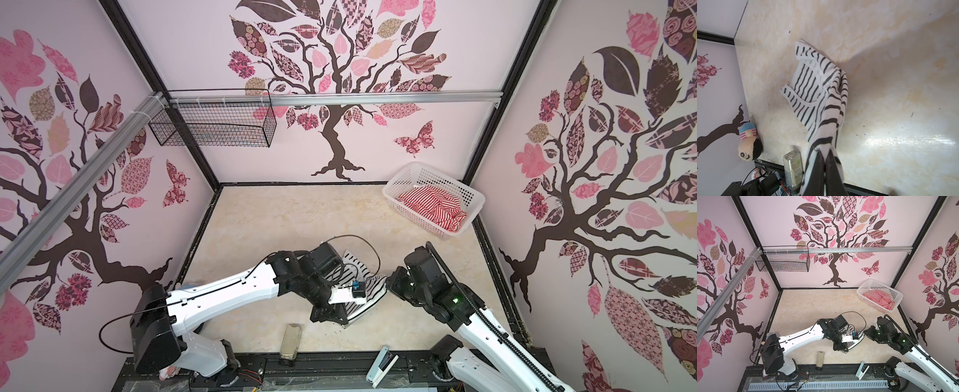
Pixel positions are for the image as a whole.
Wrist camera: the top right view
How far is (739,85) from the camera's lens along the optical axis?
27.09 inches

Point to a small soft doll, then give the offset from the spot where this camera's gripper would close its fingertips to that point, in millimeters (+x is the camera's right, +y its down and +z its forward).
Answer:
(749, 142), offset (-367, 151, 421)

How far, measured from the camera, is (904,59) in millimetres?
170

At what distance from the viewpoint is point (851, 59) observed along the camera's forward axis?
219 millimetres

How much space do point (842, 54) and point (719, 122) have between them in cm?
75.7

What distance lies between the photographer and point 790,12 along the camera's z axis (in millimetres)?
310

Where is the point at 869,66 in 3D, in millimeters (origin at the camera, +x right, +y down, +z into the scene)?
(76, -54, 201)

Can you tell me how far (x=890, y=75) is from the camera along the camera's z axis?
0.183 meters

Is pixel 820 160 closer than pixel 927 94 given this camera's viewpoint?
Yes

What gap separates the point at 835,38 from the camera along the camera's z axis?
0.235 m

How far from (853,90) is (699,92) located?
79.9 centimetres

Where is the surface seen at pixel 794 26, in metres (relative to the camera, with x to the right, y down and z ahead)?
(-0.097, -0.195, 0.308)

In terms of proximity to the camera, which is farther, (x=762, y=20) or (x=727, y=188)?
(x=762, y=20)

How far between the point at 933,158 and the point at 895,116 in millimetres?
69

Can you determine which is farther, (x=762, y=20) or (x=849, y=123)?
(x=762, y=20)

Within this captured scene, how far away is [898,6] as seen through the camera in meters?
0.164

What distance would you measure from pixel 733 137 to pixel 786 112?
19.37 inches

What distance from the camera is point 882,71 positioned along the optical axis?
0.190 metres
